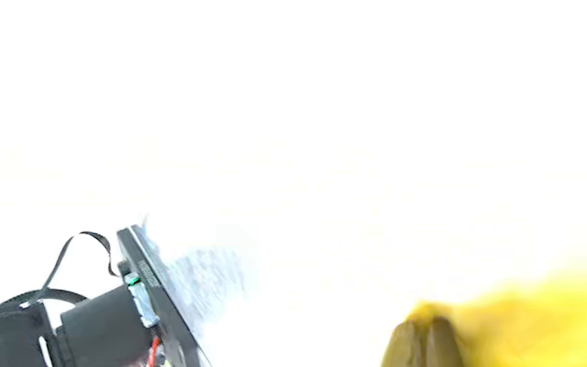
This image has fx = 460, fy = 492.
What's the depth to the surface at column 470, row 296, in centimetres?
Roughly 9 centimetres

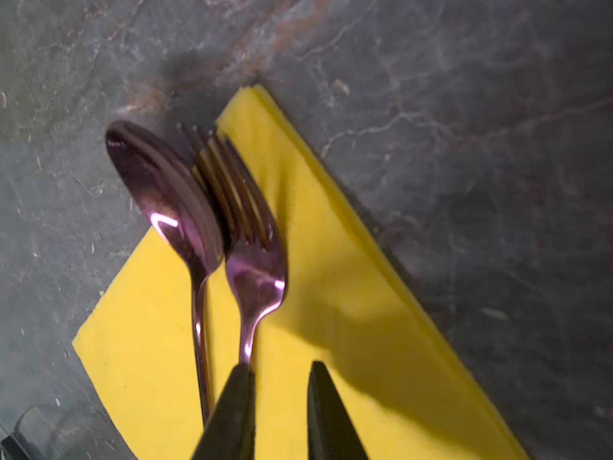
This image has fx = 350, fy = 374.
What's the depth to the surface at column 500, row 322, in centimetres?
Roughly 8 centimetres

